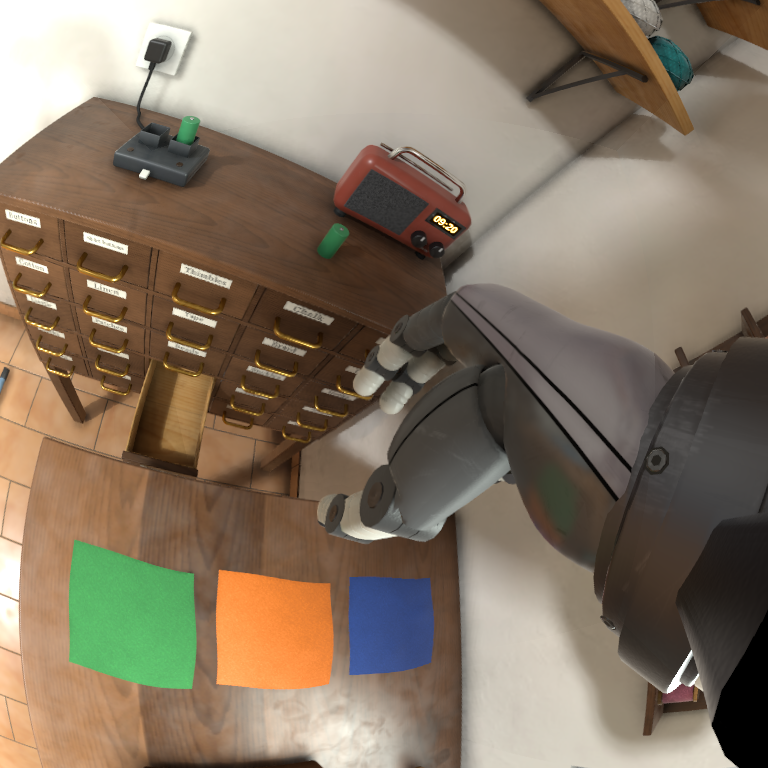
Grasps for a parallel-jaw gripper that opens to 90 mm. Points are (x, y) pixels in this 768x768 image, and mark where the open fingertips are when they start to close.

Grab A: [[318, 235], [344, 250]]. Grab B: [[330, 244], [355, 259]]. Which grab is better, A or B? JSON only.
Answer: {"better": "A", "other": "finger_hits_object"}

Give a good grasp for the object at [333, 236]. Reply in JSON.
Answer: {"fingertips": [[316, 234], [344, 253]]}

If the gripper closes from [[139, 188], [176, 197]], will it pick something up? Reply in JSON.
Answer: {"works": false, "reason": "misses"}

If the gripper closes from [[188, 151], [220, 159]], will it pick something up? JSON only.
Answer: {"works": false, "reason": "finger_hits_object"}

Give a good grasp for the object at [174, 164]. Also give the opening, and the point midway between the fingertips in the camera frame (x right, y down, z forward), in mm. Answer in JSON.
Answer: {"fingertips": [[172, 129], [205, 138]], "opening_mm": 53, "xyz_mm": [-268, -343, 333]}

